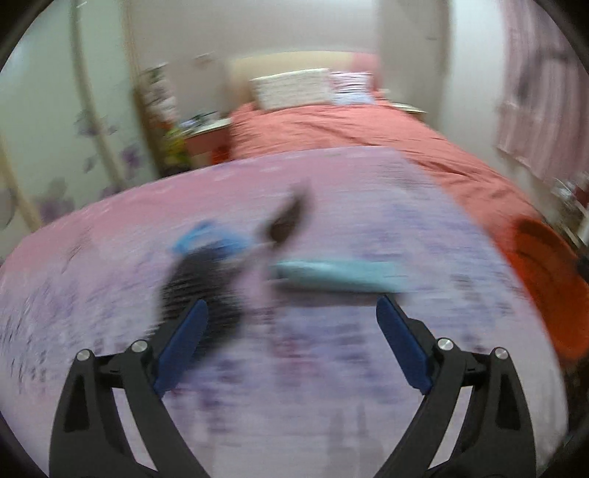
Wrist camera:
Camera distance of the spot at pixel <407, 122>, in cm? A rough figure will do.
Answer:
138 cm
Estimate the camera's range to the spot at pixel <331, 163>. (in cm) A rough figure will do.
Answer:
35 cm
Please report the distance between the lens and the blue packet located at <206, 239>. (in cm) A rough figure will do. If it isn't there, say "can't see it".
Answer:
21 cm
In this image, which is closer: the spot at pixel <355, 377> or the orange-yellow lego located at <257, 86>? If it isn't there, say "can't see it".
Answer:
can't see it
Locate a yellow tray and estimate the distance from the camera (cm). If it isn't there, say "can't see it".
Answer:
can't see it
